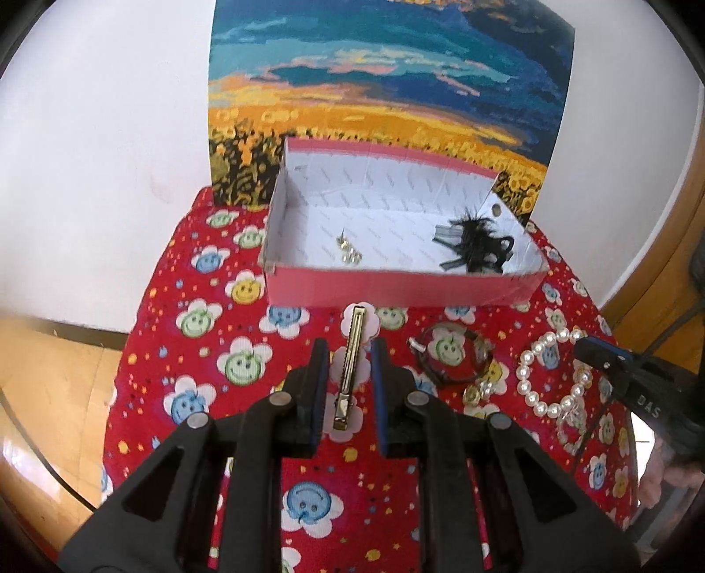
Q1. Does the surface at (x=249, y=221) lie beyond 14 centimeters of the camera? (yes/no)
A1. Yes

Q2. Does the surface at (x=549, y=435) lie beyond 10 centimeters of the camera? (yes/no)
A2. Yes

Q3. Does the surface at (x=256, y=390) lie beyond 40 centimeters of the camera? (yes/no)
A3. No

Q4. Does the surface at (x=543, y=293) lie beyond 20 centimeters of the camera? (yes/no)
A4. Yes

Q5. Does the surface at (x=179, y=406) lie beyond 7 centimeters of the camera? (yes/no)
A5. Yes

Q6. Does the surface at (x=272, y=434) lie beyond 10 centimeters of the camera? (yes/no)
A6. No

